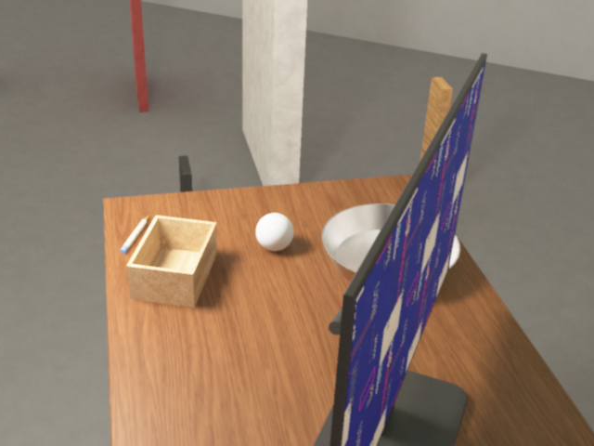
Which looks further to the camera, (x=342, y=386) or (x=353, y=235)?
(x=353, y=235)

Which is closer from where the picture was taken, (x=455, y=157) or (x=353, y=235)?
(x=455, y=157)

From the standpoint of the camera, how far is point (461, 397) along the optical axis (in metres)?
1.101

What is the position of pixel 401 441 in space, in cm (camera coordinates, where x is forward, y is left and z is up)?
(102.8, -13.7, -28.7)

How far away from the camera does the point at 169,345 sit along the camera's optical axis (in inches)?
46.49

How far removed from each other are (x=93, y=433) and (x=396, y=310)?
5.198ft

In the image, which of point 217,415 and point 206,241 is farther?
point 206,241

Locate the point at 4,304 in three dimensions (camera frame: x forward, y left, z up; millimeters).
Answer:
(2621, 987, -274)

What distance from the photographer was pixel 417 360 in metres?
1.174

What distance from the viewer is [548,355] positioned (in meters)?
2.517

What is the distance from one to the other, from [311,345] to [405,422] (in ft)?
0.663

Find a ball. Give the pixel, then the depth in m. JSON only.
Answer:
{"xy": [275, 231], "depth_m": 1.358}

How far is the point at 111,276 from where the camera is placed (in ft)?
4.325

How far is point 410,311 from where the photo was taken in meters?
0.928

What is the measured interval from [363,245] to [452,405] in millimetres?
404

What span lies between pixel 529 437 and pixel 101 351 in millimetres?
1674

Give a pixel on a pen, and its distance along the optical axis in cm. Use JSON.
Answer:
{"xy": [134, 235], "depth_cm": 140.6}

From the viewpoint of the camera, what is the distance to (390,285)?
29.34 inches

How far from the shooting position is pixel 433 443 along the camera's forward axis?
102.8 cm

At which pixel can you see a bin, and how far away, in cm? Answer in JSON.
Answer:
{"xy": [173, 253], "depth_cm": 137.7}
